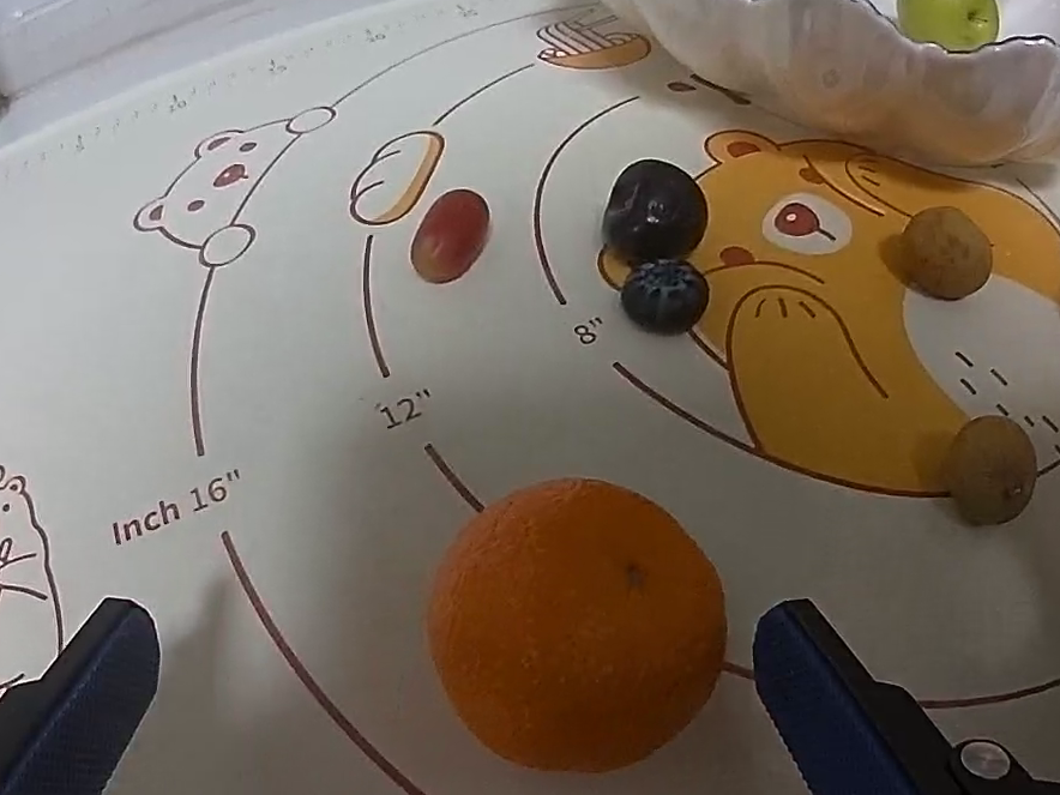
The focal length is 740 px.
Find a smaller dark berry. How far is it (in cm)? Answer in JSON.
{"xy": [667, 293], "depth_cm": 17.1}
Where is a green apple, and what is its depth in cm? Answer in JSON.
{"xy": [946, 6], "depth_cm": 23.0}
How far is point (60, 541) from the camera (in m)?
0.16
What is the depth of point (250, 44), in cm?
33.9
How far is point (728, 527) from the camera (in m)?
0.14
